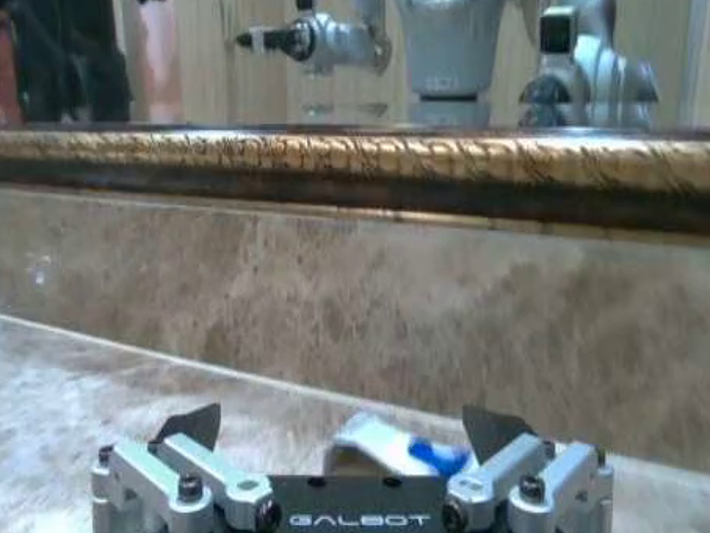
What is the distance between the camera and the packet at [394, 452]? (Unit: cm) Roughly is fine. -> 34 cm
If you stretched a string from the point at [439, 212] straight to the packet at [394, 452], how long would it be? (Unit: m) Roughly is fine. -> 0.14 m
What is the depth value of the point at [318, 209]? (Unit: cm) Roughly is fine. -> 42 cm
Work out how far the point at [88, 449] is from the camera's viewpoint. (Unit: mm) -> 402 mm
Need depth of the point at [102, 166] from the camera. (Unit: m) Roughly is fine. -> 0.49 m
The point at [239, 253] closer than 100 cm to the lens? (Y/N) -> Y
